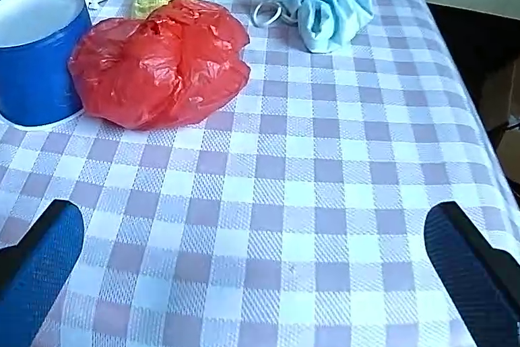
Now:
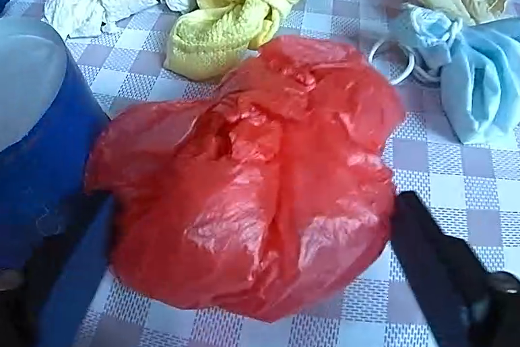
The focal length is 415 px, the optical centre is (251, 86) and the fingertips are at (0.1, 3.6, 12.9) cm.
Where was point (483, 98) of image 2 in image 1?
[319, 22]
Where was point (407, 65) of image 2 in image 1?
[276, 13]
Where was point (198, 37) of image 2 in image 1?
[149, 2]
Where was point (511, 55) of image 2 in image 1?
out of view
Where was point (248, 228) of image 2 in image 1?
[166, 66]
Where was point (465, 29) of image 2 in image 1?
out of view
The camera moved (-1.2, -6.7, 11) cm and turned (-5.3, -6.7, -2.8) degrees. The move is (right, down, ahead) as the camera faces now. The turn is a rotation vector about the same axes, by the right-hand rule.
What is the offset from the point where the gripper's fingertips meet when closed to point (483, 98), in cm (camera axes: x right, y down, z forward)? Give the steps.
Same point in image 1: (319, 22)
Lens distortion: noticeable, but triangulation still works here
With the camera's turn undone = (319, 22) rotated by (5.3, 6.7, 2.8) degrees = (376, -16)
Shift in y = -16 - 98 = -114 px
Pixels from centre = -16 - 86 = -102 px
Depth = (focal length * move down - pixels from centre * move ahead) / shift = (415 * (-6.7) - (-102) * 11) / (-114) = (-2780.5 - (-1122)) / (-114) = -1658.5 / (-114) = 14.5 cm
Right of the camera ~ 9.1 cm
Down from the camera ~ 0.5 cm
From the fingertips = (right, down, depth) - fingertips = (9.1, 0.5, 14.5) - (0.1, 3.6, 12.9) = (9.0, -3.1, 1.6) cm
Would closing now pinch that exact spot? no
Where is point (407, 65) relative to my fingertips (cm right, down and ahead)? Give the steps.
Same point in image 1: (276, 13)
Lens distortion: small
With the camera's turn undone = (276, 13) rotated by (5.3, 6.7, 2.8) degrees = (331, -26)
Shift in y = -26 - 65 = -91 px
Pixels from centre = -26 - 86 = -112 px
Depth = (focal length * move down - pixels from centre * move ahead) / shift = (415 * (-6.7) - (-112) * 11) / (-91) = (-2780.5 - (-1232)) / (-91) = -1548.5 / (-91) = 17.0 cm
Right of the camera ~ 6.7 cm
Down from the camera ~ -0.9 cm
From the fingertips = (right, down, depth) - fingertips = (6.7, -0.9, 17.0) - (0.1, 3.6, 12.9) = (6.6, -4.5, 4.1) cm
Would closing now pinch that exact spot? no
